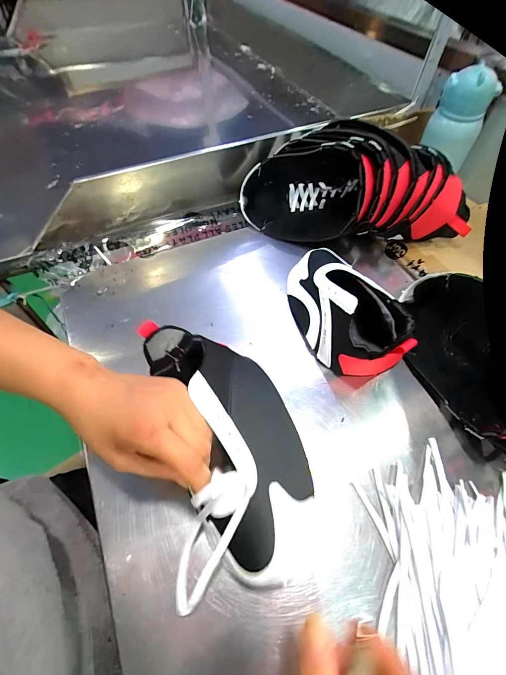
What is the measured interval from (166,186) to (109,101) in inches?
45.15

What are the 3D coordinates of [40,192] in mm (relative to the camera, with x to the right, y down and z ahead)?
(-395, -270, 596)

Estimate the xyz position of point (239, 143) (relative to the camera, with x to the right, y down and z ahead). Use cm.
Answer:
(-2.0, -29.3, 48.6)

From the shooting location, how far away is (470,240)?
1.697ft

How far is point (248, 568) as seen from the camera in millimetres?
237

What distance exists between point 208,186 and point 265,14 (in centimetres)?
64.6

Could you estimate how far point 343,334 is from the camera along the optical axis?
36.2 cm

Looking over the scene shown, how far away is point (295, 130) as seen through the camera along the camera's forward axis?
20.15 inches

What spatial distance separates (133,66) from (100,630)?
190.3 cm

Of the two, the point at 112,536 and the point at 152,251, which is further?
the point at 152,251

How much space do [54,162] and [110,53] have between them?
1.153 metres

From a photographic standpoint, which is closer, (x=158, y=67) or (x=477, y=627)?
(x=477, y=627)

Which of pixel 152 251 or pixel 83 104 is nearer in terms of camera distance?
pixel 152 251

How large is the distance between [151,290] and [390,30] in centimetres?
100.9

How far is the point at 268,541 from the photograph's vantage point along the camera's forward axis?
240 mm

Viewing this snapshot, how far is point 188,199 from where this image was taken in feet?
1.766

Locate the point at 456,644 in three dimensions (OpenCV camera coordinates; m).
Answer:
(0.152, 0.229, 0.239)

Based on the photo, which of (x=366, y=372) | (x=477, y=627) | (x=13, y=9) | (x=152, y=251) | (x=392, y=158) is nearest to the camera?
(x=477, y=627)

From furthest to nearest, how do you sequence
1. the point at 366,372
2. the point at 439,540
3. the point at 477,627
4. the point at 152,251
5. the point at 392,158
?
the point at 152,251 > the point at 392,158 > the point at 366,372 > the point at 439,540 > the point at 477,627

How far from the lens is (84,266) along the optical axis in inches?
20.43

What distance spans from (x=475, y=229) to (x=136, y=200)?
550 millimetres

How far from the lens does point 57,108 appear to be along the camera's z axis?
139.3cm

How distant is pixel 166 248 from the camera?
0.526 m
